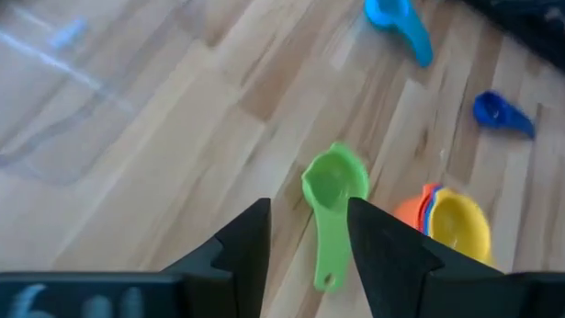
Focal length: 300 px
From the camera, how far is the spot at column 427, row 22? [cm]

About 44.6 cm

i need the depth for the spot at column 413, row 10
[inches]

About 15.9 in

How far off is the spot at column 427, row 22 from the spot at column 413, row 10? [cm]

About 6.0 cm

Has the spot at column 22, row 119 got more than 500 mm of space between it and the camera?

No

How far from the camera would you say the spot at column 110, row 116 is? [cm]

About 28.2 cm

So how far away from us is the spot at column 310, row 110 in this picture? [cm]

About 34.5 cm

